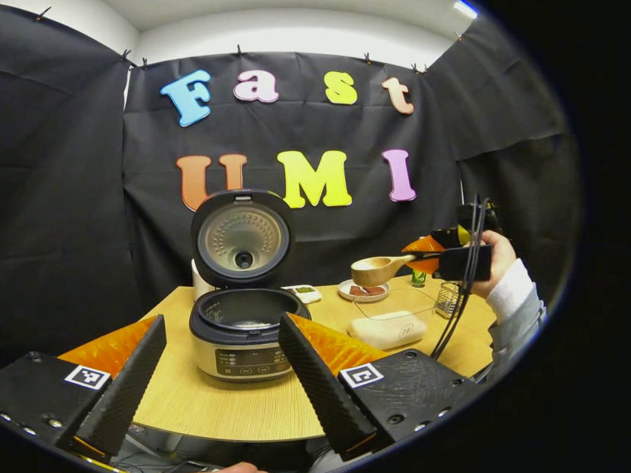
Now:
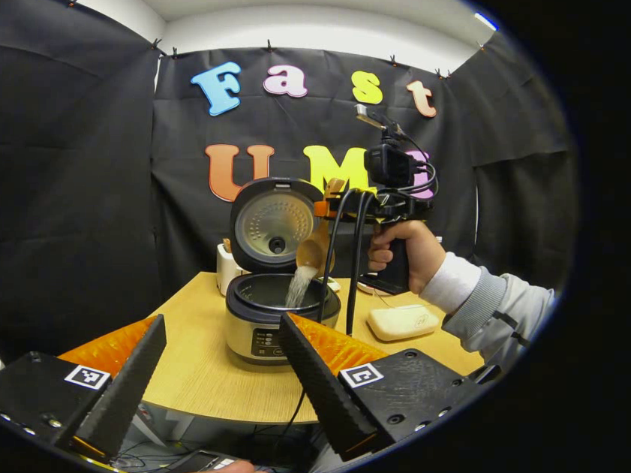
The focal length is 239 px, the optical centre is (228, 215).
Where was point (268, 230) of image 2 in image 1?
[233, 244]
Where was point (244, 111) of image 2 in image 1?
[214, 120]
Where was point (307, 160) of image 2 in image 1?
[282, 166]
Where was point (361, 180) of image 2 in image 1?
[338, 184]
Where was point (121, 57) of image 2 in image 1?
[90, 71]
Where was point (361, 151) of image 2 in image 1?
[337, 153]
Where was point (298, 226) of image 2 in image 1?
[265, 239]
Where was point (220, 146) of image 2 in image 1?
[191, 157]
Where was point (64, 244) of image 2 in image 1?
[39, 263]
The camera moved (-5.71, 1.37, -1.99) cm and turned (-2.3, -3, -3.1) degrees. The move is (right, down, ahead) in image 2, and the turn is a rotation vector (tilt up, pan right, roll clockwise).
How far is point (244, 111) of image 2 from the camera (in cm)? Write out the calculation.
Match in image 1: (214, 120)
Lens distortion: too large to triangulate
Estimated depth ~ 106.5 cm
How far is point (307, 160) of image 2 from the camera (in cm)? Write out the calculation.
Match in image 1: (282, 166)
Lens distortion: too large to triangulate
Estimated depth ~ 106.0 cm
